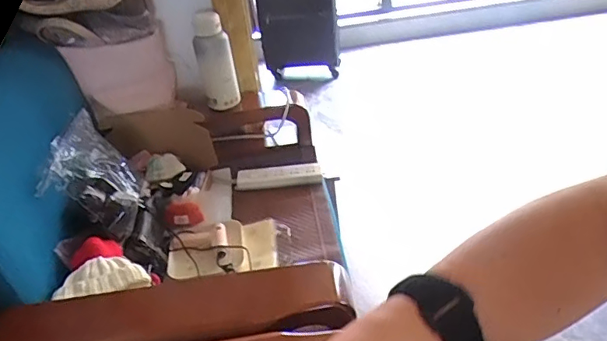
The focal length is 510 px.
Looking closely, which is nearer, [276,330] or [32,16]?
[276,330]

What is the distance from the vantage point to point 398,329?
25.1 cm

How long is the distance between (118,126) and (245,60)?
372 mm

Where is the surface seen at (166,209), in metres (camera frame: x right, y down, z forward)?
(-0.317, 0.091, 1.190)

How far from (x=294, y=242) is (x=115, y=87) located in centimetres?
59.8

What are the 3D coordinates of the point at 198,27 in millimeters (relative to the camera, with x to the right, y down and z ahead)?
(-260, -354, 1271)

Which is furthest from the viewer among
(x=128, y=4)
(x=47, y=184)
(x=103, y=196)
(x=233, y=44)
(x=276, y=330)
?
(x=233, y=44)

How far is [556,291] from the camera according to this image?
0.926 ft

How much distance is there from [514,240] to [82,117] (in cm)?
102.7

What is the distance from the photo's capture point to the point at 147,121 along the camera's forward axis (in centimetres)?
123.5

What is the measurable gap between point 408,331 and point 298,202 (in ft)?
3.244

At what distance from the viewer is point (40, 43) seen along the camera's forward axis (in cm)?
108.4

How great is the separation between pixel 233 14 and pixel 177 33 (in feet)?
0.506

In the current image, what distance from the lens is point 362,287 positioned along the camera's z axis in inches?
61.42

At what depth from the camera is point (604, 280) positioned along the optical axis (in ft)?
0.925

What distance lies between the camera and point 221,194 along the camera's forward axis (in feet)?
4.132

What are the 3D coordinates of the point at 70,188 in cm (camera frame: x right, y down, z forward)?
(-42.5, 3.2, 93.4)

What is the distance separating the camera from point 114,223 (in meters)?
1.002

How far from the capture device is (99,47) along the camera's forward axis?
121.2 centimetres

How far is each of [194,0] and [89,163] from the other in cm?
49.5

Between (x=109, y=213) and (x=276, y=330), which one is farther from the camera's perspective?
(x=109, y=213)

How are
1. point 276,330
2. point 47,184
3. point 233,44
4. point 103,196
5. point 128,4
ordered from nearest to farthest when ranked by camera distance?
point 276,330
point 47,184
point 103,196
point 128,4
point 233,44

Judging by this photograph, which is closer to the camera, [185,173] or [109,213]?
[109,213]
